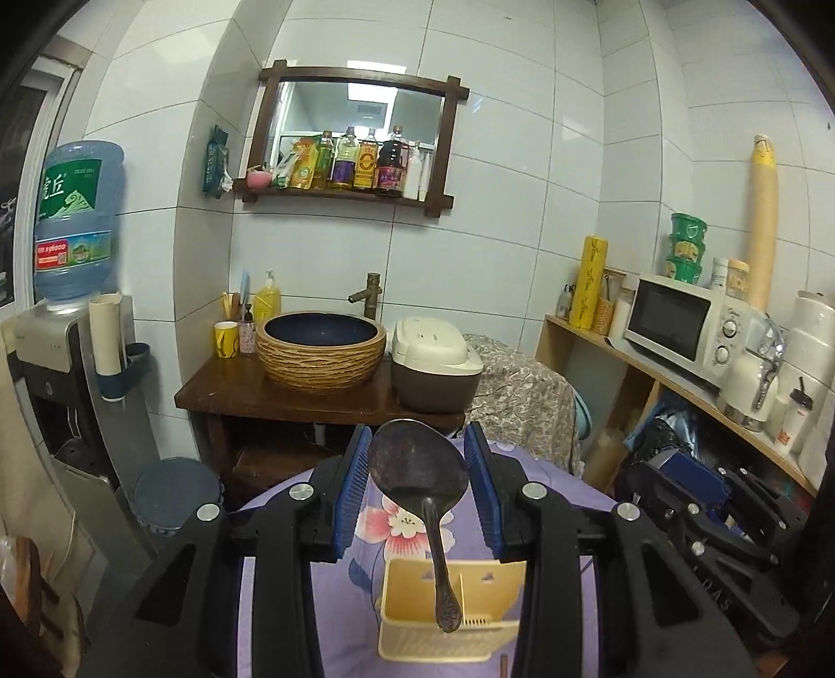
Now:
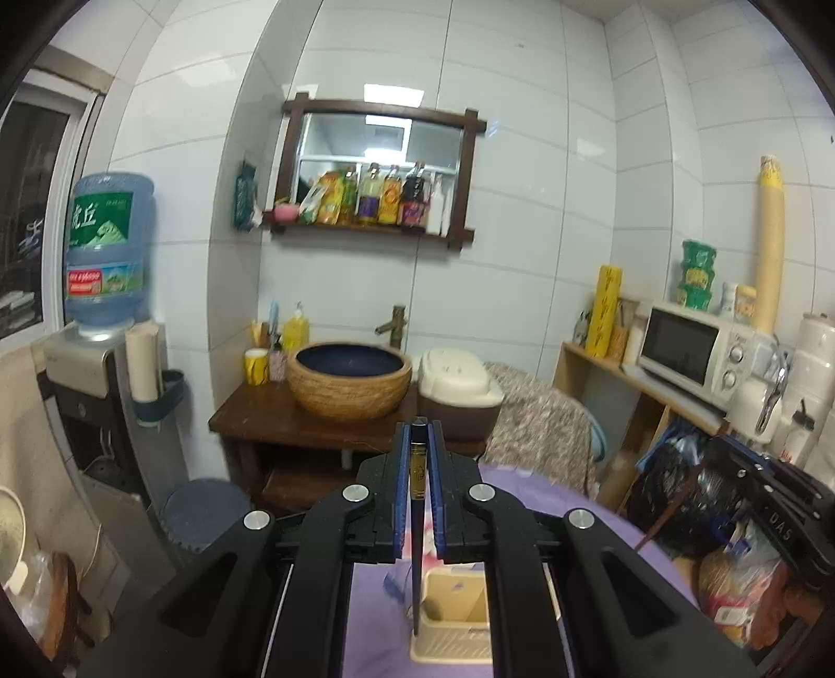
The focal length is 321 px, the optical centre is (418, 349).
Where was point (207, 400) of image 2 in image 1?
[174, 374]
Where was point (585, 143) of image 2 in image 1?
[571, 115]
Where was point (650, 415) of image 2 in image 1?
[637, 391]
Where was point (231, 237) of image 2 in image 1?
[201, 203]
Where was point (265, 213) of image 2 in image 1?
[237, 179]
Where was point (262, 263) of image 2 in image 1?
[234, 232]
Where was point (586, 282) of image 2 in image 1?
[570, 254]
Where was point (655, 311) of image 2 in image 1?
[643, 283]
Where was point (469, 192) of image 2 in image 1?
[449, 159]
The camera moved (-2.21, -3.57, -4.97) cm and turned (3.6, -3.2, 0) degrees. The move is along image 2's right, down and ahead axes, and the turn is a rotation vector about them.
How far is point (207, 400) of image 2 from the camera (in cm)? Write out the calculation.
Match in image 1: (174, 374)
Lens distortion: too large to triangulate
Depth by eye: about 78.4 cm
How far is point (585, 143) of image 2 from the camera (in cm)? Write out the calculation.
Match in image 1: (571, 115)
Lens distortion: too large to triangulate
Depth by eye: about 108.2 cm
